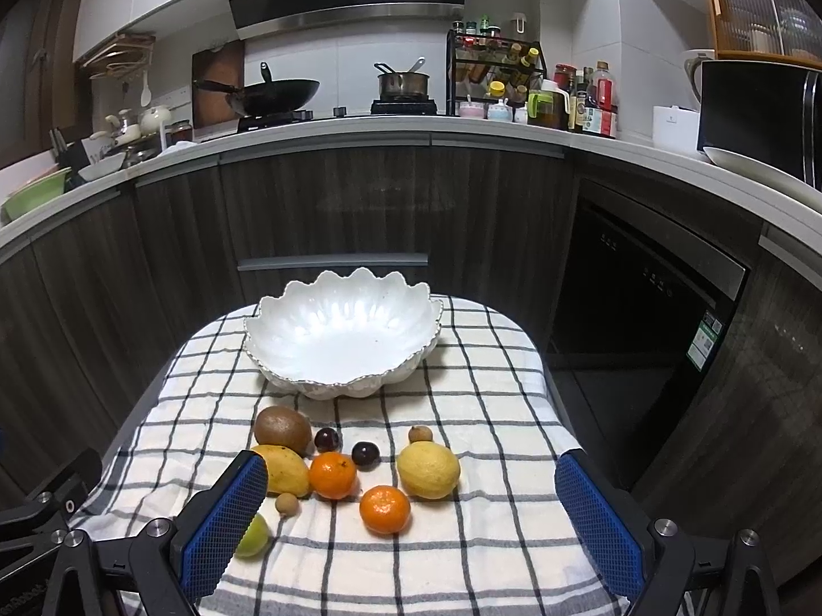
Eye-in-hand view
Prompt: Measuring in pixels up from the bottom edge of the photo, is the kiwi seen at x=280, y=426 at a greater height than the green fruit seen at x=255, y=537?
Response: Yes

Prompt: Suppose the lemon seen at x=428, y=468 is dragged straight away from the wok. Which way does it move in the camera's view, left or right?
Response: Right

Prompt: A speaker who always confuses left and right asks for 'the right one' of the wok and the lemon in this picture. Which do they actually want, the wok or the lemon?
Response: The wok

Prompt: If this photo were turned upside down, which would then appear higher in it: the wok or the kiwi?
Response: The kiwi

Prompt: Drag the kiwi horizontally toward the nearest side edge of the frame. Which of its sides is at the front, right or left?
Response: Left

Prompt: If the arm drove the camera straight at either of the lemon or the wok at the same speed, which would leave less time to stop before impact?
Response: The lemon

